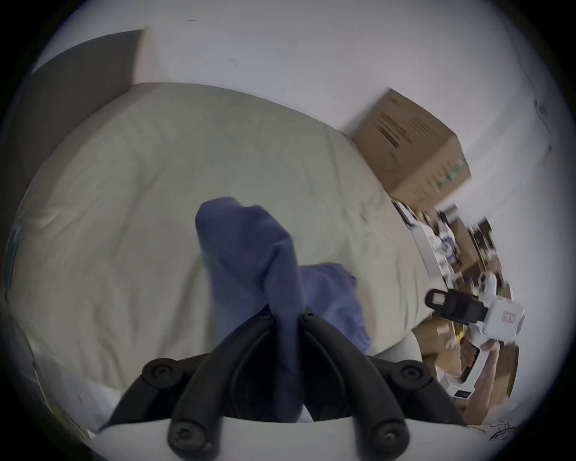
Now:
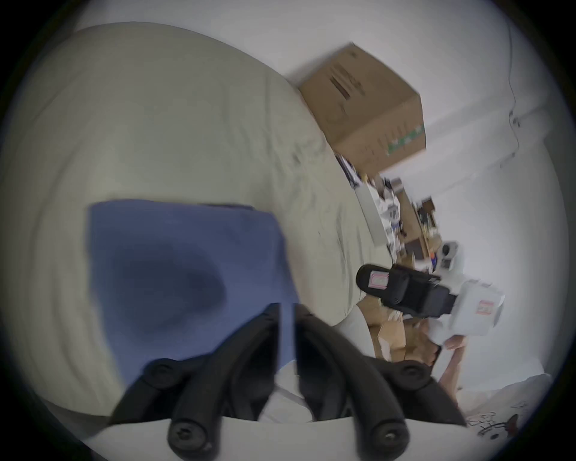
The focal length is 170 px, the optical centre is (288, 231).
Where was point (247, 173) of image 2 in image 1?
[334, 238]
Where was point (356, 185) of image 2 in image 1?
[412, 226]
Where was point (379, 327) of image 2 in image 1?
[436, 355]
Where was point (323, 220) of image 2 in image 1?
[385, 265]
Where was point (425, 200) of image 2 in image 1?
[481, 222]
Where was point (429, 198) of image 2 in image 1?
[484, 219]
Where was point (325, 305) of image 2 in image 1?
[385, 328]
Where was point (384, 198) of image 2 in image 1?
[439, 232]
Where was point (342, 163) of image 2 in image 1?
[399, 207]
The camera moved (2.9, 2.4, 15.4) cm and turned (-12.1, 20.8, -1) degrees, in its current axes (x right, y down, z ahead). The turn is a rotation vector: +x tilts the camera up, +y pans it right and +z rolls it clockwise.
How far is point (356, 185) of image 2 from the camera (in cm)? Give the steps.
In image 1: (412, 226)
Lens distortion: too large to triangulate
Estimated depth ≈ 72.1 cm
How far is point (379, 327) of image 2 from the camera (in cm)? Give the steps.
In image 1: (436, 355)
Lens distortion: too large to triangulate
Estimated depth ≈ 109.9 cm
